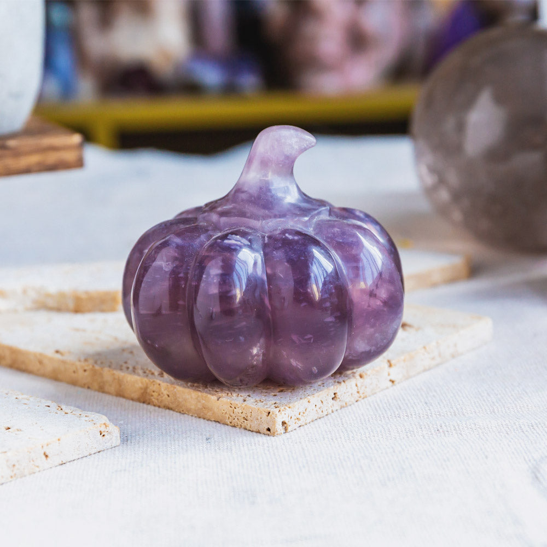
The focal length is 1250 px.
Give me the width of the purple crystal pumpkin at (265, 281), please. No need to be exact.
Looks like 7 centimetres.
Give me the width of the pumpkin stem at (274, 162), please. No need to be exact.
Looks like 2 centimetres.
Distance of the purple crystal pumpkin at (265, 281) from the lens? No need to be exact.
The camera is 32 centimetres from the purple crystal pumpkin at (265, 281).
What's the distance from my viewpoint to the pumpkin stem at (274, 162)? No need to be exact.
I'd say 33 centimetres.
